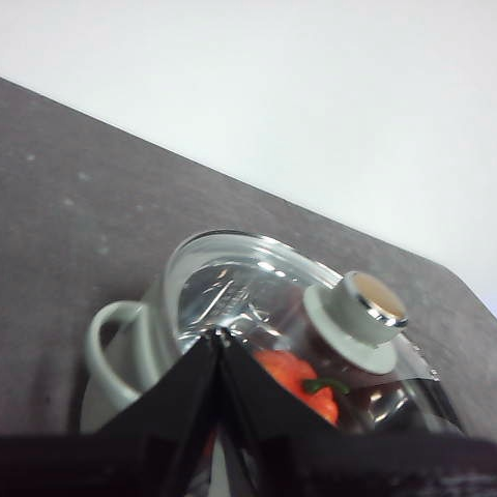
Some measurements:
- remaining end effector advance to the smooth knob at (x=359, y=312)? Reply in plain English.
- The fingertips would draw even with the smooth knob at (x=359, y=312) after a forward move of 12.5 cm.
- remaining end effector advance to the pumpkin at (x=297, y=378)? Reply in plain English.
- The fingertips would draw even with the pumpkin at (x=297, y=378) after a forward move of 17.0 cm.
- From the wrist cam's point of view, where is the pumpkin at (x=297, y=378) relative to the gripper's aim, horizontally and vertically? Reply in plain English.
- Lining the jaws up with the pumpkin at (x=297, y=378) requires a translation of 5.8 cm to the right and 13.4 cm down.
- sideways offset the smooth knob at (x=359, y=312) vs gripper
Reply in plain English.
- The left/right gap between the gripper fingers and the smooth knob at (x=359, y=312) measures 8.2 cm to the right.
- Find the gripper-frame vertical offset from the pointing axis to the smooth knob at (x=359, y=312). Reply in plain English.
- The up/down offset of the smooth knob at (x=359, y=312) from the tool axis, in the gripper's own frame, is 5.7 cm down.
